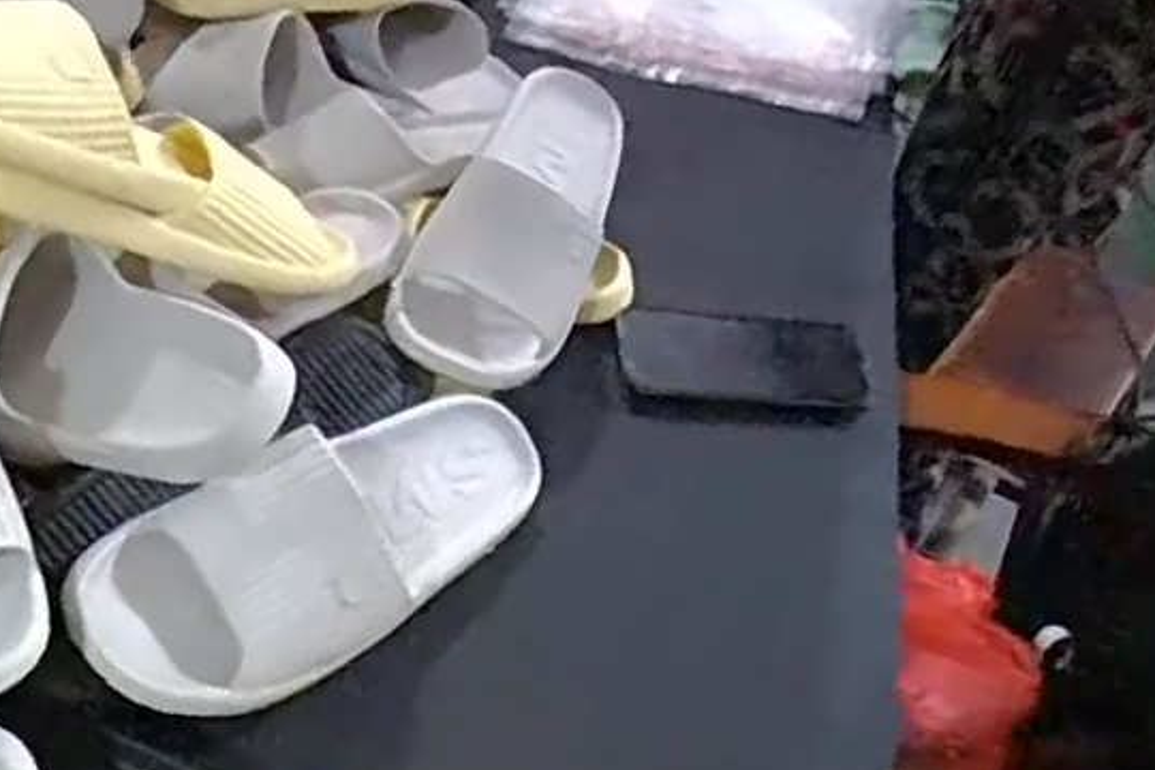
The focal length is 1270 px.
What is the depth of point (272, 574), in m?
0.628
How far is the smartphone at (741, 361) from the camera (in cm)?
85.1
